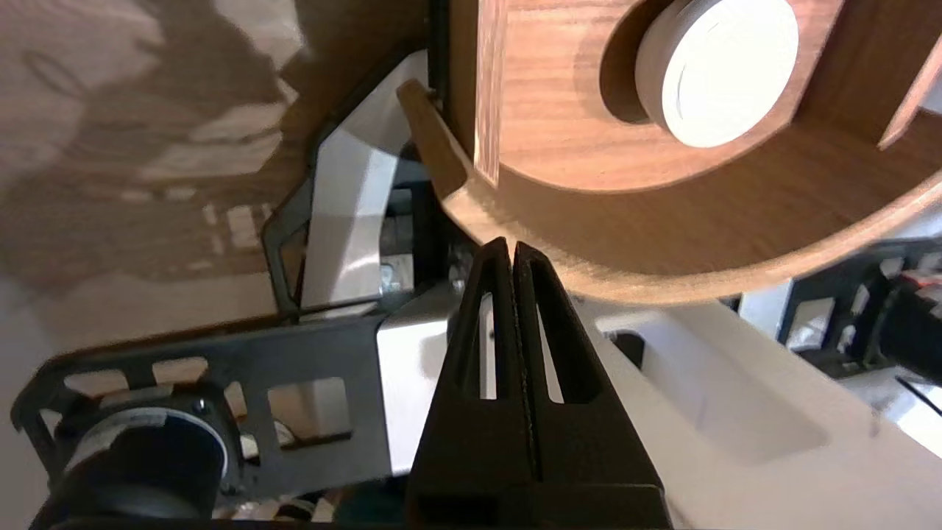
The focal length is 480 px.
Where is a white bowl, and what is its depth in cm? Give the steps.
Position in the image: (717, 52)
Edge pixels: (636, 73), (790, 73)
Apparent span = 790 - 636 = 154 px
True span: about 8.2 cm
Depth = focal length * true span / apparent span = 480 * 8.2 / 154 = 25.6 cm
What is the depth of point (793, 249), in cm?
28.5
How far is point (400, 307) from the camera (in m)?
0.371
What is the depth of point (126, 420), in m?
0.316
